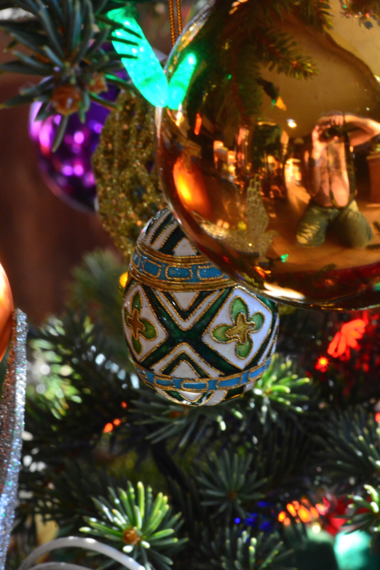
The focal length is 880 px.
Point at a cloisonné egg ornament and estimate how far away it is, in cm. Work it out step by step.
Location: (192, 321)
Edge pixels: (139, 235), (238, 394)
Size in the image = √((238 − 139)² + (394 − 235)²) = 187 px
Real size ≈ 5.3 cm
Distance = focal length × real size / size in the image = 880 × 5.3 / 187 = 24.9 cm
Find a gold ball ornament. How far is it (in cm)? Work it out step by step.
Location: (128, 171)
Edge pixels: (126, 260), (131, 87)
Size in the image = √((131 − 126)² + (260 − 87)²) = 173 px
Real size ≈ 6.0 cm
Distance = focal length × real size / size in the image = 880 × 6.0 / 173 = 30.5 cm
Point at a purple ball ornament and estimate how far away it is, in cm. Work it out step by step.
Location: (70, 152)
Edge pixels: (69, 205), (73, 114)
Size in the image = √((73 − 69)² + (205 − 114)²) = 91 px
Real size ≈ 4.1 cm
Distance = focal length × real size / size in the image = 880 × 4.1 / 91 = 39.6 cm
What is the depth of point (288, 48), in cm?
18.7
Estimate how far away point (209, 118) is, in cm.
19.3
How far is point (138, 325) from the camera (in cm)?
25.2
